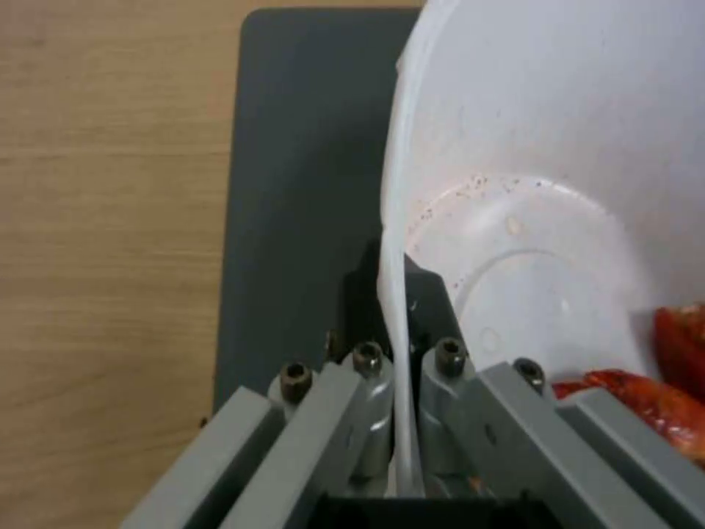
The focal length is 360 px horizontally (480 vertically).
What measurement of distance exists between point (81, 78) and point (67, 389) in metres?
0.167

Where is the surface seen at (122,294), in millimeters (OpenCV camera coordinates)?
(-129, 13, 198)

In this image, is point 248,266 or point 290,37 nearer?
point 248,266

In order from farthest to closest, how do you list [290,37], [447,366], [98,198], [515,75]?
[290,37], [98,198], [515,75], [447,366]

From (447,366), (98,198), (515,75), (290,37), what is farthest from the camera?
(290,37)

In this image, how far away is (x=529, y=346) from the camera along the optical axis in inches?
7.55

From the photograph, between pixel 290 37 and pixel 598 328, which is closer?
pixel 598 328

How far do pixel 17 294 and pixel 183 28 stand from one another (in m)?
0.172

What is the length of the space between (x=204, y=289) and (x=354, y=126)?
0.120 metres

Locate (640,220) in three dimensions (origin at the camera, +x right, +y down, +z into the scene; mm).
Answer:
(165, -19, 203)

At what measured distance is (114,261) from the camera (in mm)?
204

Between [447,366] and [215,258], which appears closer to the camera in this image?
[447,366]

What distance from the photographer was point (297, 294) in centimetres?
19.7

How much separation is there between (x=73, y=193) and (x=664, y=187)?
0.344 m

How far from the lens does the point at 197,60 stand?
25.6cm

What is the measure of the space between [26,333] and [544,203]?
0.297 meters

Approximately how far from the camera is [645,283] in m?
0.201

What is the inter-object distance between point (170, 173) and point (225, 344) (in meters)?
0.096

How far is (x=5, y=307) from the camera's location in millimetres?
194

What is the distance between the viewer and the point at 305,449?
70 millimetres

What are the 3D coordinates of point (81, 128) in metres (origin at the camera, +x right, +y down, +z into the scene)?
(-0.180, -0.068, 0.234)

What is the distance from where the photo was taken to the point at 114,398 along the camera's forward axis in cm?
18.0

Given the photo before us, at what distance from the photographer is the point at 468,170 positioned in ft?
0.671
